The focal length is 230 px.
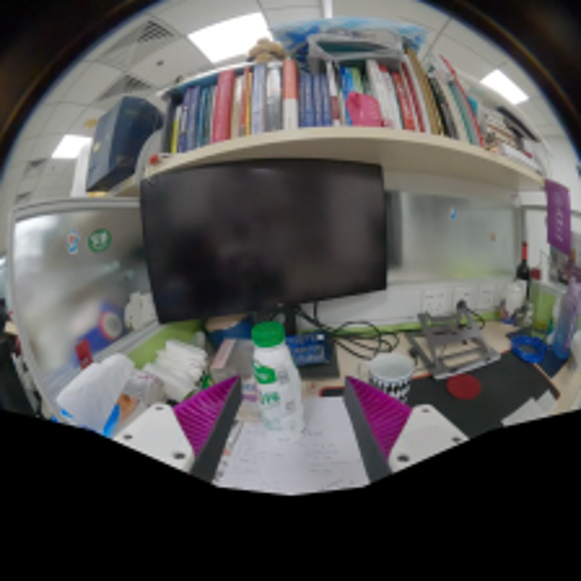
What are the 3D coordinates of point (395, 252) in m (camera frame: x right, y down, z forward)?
(0.301, -0.106, 0.607)

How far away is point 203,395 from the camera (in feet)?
0.37

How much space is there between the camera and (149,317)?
0.49 meters

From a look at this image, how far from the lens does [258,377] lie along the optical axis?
0.29 meters

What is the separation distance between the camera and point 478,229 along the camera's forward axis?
54.2 centimetres

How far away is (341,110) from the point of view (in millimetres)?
351

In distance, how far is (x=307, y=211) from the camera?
0.49 meters

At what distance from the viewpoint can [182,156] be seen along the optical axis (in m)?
0.37

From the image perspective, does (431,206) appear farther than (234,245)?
Yes

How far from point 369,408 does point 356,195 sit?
50.3 centimetres

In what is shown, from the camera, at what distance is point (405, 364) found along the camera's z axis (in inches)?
13.58

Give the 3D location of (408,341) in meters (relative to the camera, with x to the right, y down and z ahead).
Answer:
(0.315, 0.140, 0.545)

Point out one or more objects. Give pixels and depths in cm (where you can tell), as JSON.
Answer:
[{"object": "shelf", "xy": [312, 146], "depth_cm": 37.6}, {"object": "dark monitor", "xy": [263, 237], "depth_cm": 48.7}, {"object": "water bottle", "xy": [271, 379]}, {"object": "white desk", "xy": [354, 364], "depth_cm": 53.3}]

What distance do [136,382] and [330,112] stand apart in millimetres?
665

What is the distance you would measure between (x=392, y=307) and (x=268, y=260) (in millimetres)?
391

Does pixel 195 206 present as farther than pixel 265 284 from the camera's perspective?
No

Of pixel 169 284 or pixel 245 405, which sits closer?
pixel 245 405

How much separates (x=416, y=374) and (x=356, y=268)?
0.30 metres
